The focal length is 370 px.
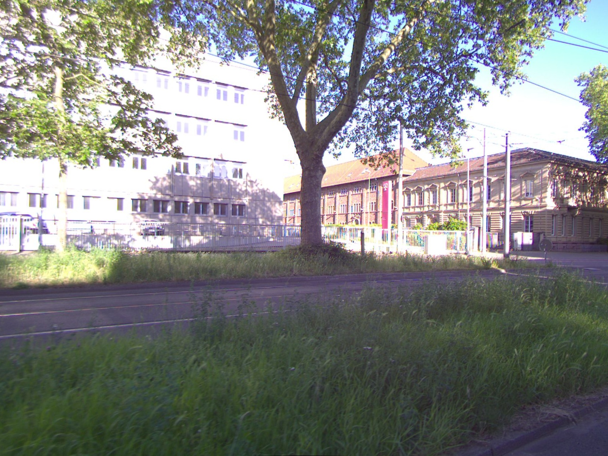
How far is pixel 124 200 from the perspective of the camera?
136ft

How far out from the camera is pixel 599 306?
19.3ft

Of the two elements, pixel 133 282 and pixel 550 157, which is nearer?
pixel 133 282

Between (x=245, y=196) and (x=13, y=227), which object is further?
(x=245, y=196)

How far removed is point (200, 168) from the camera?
4588 cm

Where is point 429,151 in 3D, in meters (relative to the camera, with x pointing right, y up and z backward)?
(6.79, 3.95, -20.23)

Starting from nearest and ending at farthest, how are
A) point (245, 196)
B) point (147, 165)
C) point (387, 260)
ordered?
point (387, 260), point (147, 165), point (245, 196)

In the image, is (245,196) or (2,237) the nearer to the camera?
(2,237)

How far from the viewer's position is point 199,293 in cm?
878

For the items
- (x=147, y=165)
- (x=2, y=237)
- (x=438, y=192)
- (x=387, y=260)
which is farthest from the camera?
(x=438, y=192)

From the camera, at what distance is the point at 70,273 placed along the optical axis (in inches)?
373

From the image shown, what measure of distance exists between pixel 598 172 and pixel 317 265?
181 feet

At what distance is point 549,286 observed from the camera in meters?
6.48

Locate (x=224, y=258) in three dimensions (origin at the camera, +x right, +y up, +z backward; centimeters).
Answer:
(-274, -102, -1285)

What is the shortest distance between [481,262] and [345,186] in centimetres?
6155

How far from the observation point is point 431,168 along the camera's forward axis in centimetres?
6063

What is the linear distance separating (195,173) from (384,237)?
23938 millimetres

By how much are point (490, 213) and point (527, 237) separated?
7.24 m

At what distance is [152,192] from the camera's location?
4289cm

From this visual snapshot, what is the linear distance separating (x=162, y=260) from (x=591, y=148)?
49025mm

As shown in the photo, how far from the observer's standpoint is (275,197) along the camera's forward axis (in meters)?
50.7

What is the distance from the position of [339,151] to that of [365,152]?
161 centimetres

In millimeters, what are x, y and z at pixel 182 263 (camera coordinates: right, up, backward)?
(-3553, -1003, -10965)
